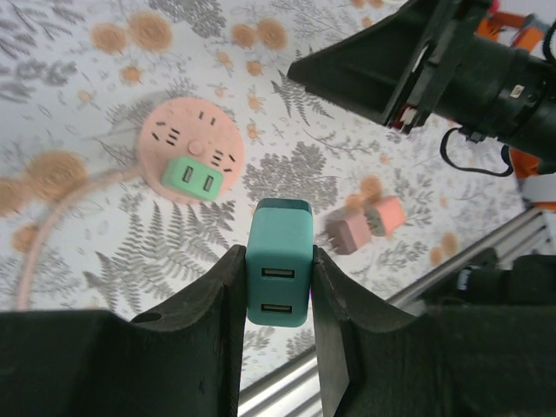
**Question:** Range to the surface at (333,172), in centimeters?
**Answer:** 44.0 cm.

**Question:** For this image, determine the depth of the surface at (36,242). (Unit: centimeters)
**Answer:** 27.9 cm.

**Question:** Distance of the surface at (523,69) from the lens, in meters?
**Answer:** 0.211 m.

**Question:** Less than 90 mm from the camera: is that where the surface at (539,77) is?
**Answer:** No.

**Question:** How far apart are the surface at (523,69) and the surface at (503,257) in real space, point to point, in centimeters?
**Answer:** 50.8 cm.

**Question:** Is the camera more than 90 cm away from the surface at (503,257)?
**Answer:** No.

